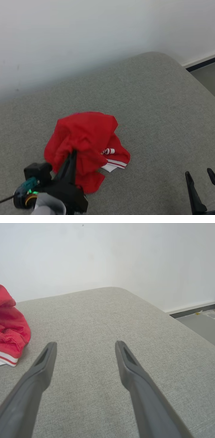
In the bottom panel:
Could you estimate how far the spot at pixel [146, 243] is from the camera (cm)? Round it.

72

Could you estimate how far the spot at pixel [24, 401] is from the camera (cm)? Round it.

6

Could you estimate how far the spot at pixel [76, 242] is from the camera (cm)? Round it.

60

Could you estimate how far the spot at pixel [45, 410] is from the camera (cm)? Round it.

17

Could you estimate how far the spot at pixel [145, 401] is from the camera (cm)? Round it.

7

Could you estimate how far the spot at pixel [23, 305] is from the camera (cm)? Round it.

41

